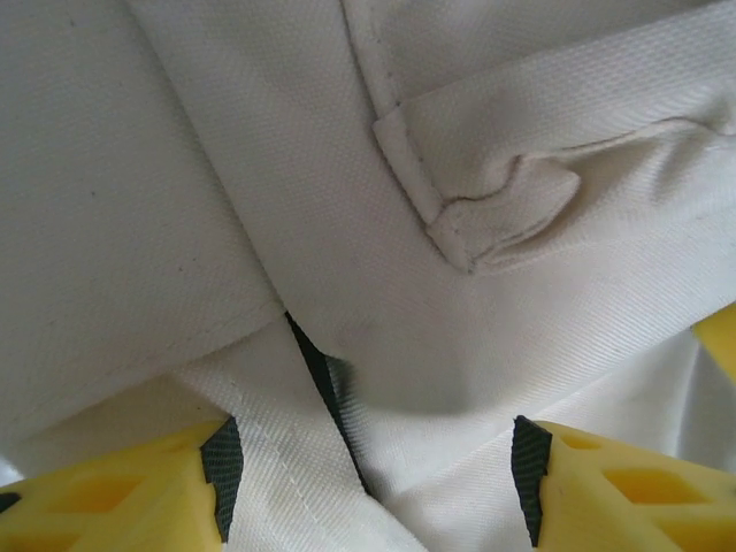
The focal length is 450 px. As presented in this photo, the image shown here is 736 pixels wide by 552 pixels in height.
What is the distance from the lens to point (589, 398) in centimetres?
12.8

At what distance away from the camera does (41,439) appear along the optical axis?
0.09 metres

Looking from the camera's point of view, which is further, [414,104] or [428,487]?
[428,487]

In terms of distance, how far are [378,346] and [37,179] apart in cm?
7.0

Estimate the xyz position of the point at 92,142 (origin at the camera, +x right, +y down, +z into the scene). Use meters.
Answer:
(-0.050, -0.024, 0.080)

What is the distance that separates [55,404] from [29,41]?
2.49 inches

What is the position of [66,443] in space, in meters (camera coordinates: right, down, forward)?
(-0.060, 0.034, 0.089)

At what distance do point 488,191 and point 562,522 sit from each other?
0.193 ft

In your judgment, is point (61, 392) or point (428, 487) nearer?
point (61, 392)

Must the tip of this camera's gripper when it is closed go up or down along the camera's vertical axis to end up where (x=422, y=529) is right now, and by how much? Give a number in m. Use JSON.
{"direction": "down", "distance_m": 0.035}

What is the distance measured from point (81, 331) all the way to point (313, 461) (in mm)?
53

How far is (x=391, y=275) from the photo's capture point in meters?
0.09

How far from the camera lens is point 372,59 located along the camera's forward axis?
0.08 m

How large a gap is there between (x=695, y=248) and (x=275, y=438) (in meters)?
0.10

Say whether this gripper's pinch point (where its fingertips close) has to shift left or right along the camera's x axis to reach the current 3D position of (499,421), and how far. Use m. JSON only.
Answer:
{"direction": "right", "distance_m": 0.029}

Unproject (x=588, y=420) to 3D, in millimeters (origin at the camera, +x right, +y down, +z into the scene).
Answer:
(64, 43, 130)

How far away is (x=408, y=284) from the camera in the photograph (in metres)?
0.09

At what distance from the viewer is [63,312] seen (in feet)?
0.27

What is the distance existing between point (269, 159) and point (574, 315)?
72 millimetres

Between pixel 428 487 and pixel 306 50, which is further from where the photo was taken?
pixel 428 487

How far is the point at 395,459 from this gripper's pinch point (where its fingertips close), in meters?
0.01

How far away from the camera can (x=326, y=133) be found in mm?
83

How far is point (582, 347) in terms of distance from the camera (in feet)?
0.33

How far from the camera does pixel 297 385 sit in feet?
0.31

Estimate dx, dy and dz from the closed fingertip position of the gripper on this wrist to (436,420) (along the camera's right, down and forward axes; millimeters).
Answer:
(13, -2, 7)
